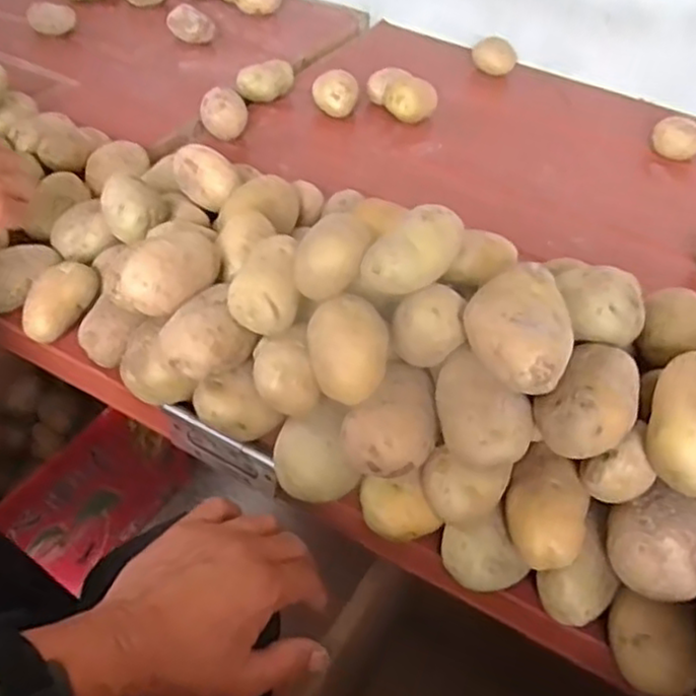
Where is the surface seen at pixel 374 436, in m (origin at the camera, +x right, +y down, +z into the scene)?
(0.016, 0.054, 0.443)

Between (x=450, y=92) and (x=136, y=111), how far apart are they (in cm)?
40.9

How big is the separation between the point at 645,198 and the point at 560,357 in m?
0.485

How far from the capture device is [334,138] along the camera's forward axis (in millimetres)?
879

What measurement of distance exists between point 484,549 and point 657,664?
111mm

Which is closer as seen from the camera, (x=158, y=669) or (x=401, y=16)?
(x=158, y=669)

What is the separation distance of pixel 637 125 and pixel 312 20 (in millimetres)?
494

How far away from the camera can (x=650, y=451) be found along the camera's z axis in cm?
39.0

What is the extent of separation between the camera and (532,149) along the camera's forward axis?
86.2 centimetres

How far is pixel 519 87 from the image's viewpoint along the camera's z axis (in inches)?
39.97

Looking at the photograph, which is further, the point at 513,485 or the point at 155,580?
the point at 513,485

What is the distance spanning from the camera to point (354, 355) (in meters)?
0.448

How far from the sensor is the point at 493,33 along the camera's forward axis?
102.3 centimetres

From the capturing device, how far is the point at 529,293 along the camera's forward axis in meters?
0.419

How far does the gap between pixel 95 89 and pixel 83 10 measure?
256 mm

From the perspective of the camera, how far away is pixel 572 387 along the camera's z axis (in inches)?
16.10

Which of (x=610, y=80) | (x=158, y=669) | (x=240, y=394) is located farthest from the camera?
(x=610, y=80)

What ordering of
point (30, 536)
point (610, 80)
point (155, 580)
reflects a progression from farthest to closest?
1. point (610, 80)
2. point (30, 536)
3. point (155, 580)

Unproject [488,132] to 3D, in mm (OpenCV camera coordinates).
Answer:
(171, -262, 893)

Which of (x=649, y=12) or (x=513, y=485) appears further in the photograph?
(x=649, y=12)

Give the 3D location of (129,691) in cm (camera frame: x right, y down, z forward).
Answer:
(-10.6, 16.6, 35.5)

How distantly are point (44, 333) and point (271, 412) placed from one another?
0.675ft

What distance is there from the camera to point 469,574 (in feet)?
1.458
